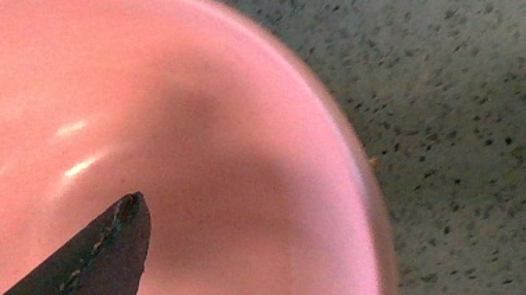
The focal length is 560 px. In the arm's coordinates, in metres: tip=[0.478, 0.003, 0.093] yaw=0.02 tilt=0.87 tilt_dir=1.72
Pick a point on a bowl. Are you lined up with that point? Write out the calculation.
Bowl: at (57, 95)
Going straight down, the gripper lands at: (354, 204)
Gap right in the picture ≈ -0.078 m
Gap up in the picture ≈ 0.031 m
Picture right, in the arm's axes = (cos(yaw), sin(yaw)) = (cos(0.02), sin(0.02)) = (1.000, 0.020)
Picture up, in the arm's axes = (-sin(yaw), cos(yaw)) = (-0.020, 1.000)
Move = gap right · picture right + gap up · picture up = -0.078 · (1.000, 0.020) + 0.031 · (-0.020, 1.000) = (-0.079, 0.029) m
Goal = tip + move = (0.478, 0.003) + (-0.079, 0.029) = (0.399, 0.032) m
Distance to move = √((-0.079)² + 0.029²) = 0.084 m
Lined up (within 0.02 m)? 0.084 ≥ 0.02, so no
